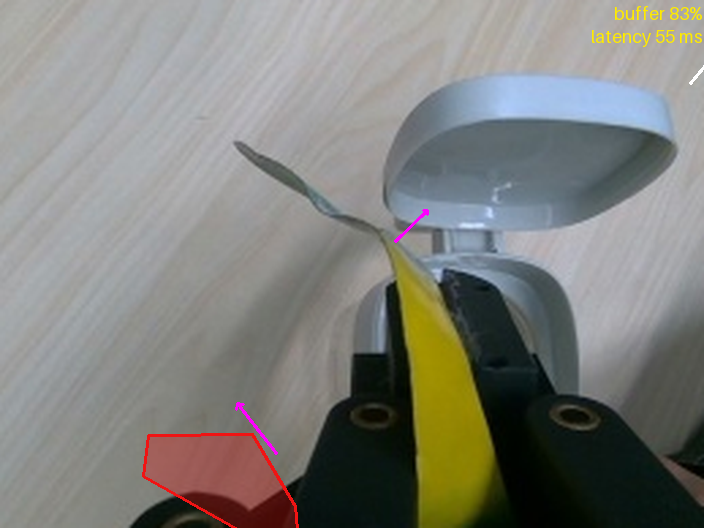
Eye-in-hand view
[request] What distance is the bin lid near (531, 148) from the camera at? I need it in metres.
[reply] Approximately 0.16 metres
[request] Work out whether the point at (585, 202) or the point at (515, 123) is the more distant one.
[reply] The point at (585, 202)
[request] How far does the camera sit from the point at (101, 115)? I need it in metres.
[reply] Approximately 0.30 metres
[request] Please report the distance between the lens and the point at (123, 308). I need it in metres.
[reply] Approximately 0.28 metres
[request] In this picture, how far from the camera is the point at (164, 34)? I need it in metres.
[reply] Approximately 0.31 metres
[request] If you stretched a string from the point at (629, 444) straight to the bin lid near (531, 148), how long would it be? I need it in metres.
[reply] Approximately 0.11 metres
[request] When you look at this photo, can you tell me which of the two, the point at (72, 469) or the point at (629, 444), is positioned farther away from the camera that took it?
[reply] The point at (72, 469)
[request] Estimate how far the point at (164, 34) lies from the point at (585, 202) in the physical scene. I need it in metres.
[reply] Approximately 0.24 metres
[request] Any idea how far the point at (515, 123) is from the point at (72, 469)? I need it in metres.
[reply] Approximately 0.24 metres
